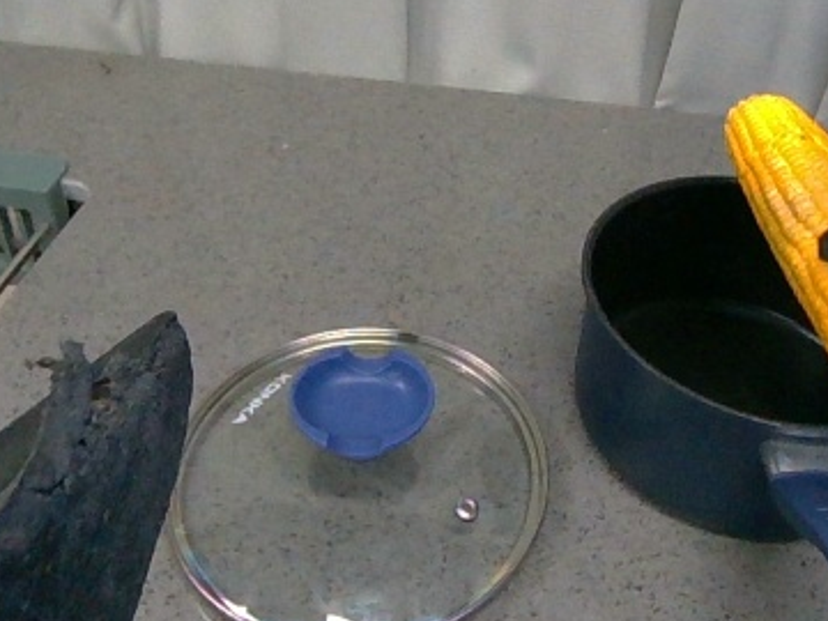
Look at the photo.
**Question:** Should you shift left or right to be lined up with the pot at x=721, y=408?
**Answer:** Right.

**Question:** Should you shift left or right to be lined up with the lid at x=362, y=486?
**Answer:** Left.

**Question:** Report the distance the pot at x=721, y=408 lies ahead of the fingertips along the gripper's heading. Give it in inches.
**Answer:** 7.3 inches.

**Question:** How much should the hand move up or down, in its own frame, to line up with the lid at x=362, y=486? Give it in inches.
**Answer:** Down by 10.3 inches.

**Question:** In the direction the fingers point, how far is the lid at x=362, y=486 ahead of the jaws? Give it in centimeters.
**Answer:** 21.1 centimeters.

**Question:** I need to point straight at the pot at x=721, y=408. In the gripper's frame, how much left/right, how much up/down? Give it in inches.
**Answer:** Right by 3.3 inches, down by 7.4 inches.

